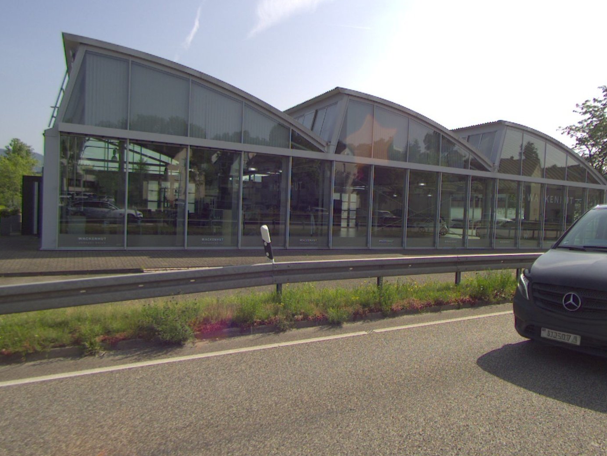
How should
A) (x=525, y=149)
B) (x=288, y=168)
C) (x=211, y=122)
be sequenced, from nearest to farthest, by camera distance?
1. (x=211, y=122)
2. (x=288, y=168)
3. (x=525, y=149)

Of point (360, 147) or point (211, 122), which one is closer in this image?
point (211, 122)

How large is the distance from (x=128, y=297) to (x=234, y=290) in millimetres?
1318

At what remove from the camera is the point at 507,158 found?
1155 inches

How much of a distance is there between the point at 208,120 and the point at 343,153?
18.7ft

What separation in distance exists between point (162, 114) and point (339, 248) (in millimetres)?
8416

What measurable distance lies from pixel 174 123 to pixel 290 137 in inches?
207

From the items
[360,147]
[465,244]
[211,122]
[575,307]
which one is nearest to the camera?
[575,307]

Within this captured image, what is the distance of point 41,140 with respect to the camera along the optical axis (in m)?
13.6

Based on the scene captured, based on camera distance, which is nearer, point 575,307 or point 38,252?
point 575,307

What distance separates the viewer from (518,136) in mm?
23610

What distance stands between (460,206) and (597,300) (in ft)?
56.7

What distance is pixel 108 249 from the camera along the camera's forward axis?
1406 centimetres

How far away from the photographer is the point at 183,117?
51.0 ft

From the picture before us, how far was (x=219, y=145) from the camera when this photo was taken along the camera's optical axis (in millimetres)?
15852

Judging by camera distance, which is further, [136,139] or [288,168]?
[288,168]

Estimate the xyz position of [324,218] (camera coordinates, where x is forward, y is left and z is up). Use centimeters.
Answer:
(1845, -89, 38)

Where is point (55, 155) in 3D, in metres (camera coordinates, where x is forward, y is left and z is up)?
(13.76, 7.78, 2.19)

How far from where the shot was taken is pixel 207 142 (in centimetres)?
1568

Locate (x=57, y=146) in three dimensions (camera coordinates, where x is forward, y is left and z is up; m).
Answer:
(13.97, 7.86, 2.51)

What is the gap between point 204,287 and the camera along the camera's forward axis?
19.6 feet

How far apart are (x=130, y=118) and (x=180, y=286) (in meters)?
10.8

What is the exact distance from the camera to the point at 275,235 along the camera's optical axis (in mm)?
17340
